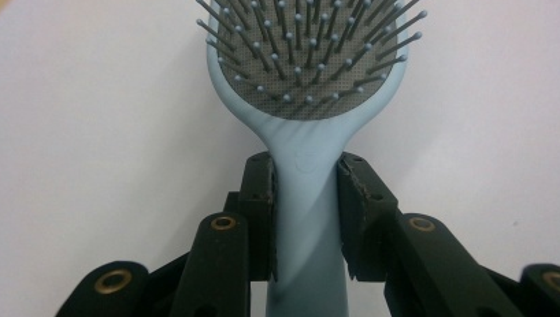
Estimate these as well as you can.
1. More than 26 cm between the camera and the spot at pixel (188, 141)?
No.
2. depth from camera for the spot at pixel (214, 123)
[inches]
7 in.
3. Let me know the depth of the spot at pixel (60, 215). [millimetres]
189 mm.
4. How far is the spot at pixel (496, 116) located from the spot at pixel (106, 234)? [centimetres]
24 cm.
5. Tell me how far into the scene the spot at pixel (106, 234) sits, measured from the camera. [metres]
0.18 m.
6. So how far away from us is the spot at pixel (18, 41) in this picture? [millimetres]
227 mm.
